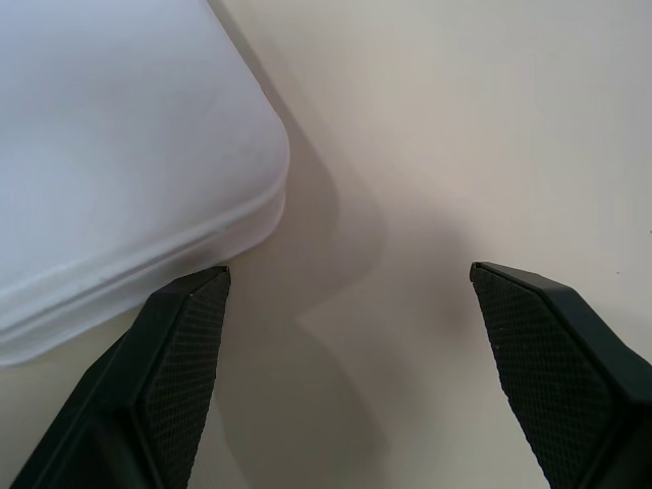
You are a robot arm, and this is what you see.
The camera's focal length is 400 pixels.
Query: Checking: how far is the spot at pixel [228, 308] from my camera right now?
A. 14.1 cm
B. 28.1 cm
C. 19.9 cm
D. 10.0 cm
Result: D. 10.0 cm
Query: Which one is farther, camera-wise: the spot at pixel [192, 189] or the spot at pixel [316, 252]?
A. the spot at pixel [192, 189]
B. the spot at pixel [316, 252]
Result: B. the spot at pixel [316, 252]
Query: distance from camera to the spot at pixel [110, 294]?
A. 3.8 cm
B. 8.3 cm
Result: B. 8.3 cm
